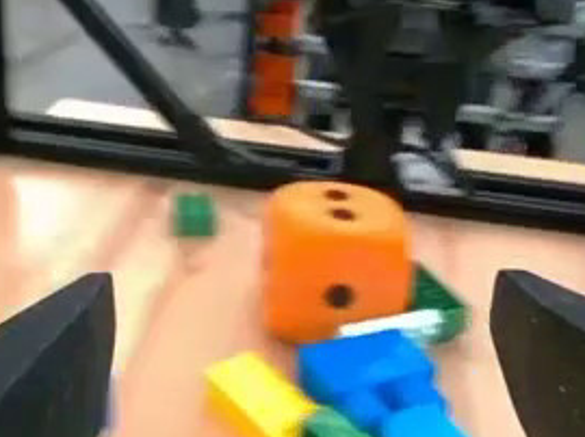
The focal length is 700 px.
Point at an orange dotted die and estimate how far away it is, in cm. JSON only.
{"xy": [339, 241], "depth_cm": 39.6}
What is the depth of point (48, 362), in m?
0.078
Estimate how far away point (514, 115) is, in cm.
206.5
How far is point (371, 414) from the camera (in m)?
0.336
